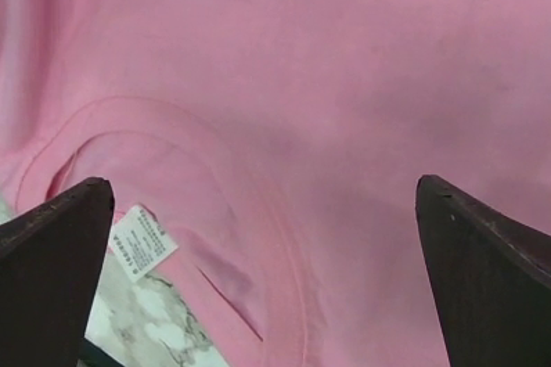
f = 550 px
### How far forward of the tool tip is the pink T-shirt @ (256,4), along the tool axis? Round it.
10 cm forward.

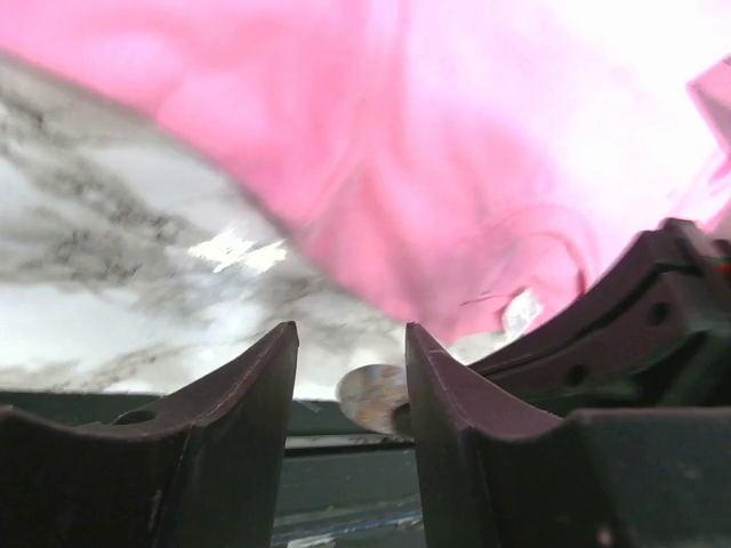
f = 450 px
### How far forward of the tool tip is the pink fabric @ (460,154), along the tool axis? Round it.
12 cm forward.

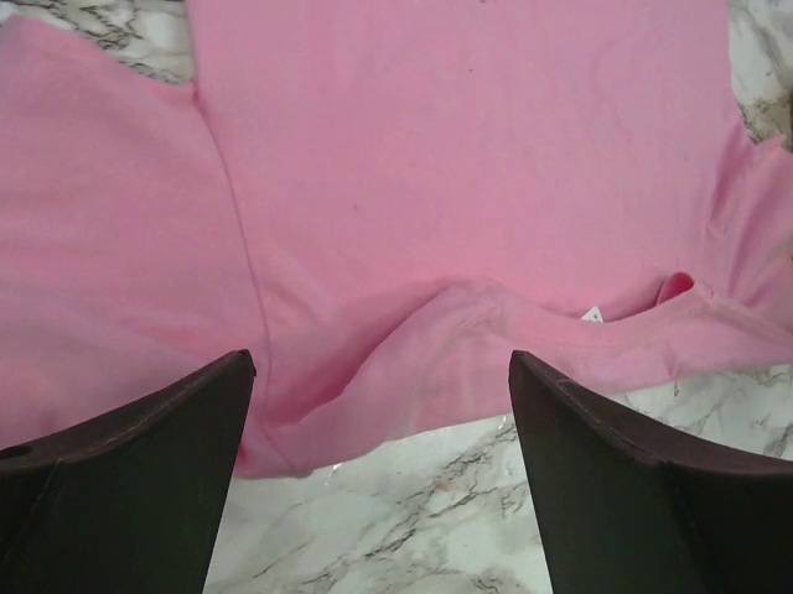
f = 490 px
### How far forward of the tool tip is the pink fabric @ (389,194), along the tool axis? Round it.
13 cm forward.

